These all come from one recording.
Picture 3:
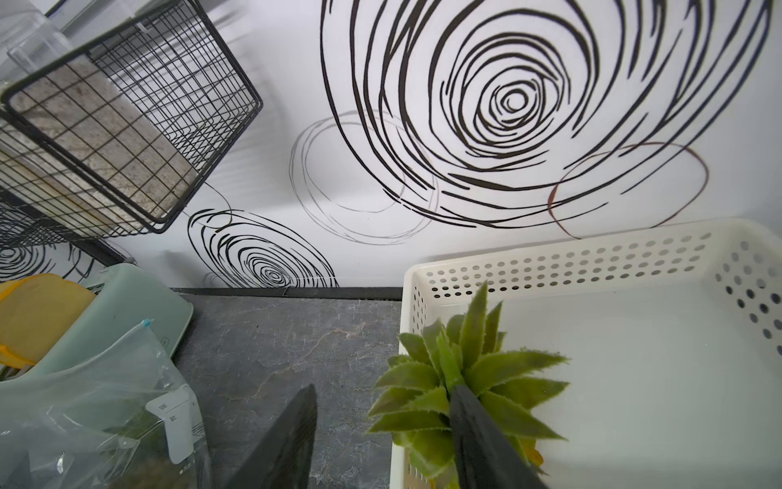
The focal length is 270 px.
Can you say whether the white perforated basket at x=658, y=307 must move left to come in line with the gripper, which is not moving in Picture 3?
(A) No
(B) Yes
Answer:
(B)
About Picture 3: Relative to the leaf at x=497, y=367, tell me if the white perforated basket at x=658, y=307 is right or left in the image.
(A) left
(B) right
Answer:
(B)
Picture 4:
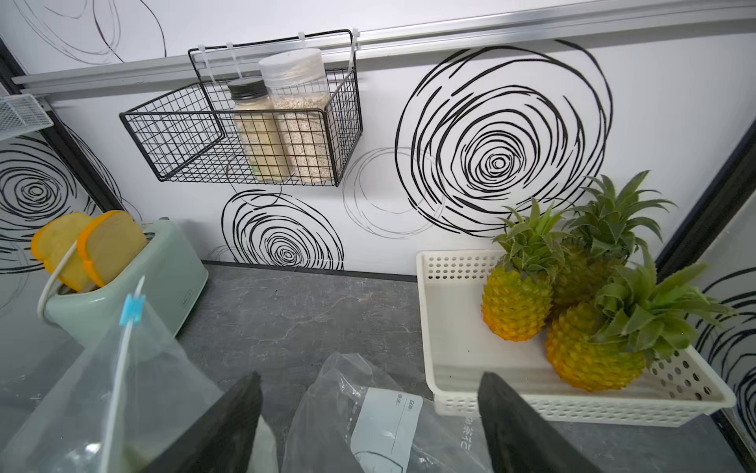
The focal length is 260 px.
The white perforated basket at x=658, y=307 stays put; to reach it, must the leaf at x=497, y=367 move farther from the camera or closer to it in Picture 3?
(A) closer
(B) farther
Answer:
(B)
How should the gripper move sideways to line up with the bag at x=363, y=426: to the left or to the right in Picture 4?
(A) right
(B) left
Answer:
(B)
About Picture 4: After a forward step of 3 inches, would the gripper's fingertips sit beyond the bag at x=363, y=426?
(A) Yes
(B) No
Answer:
(B)
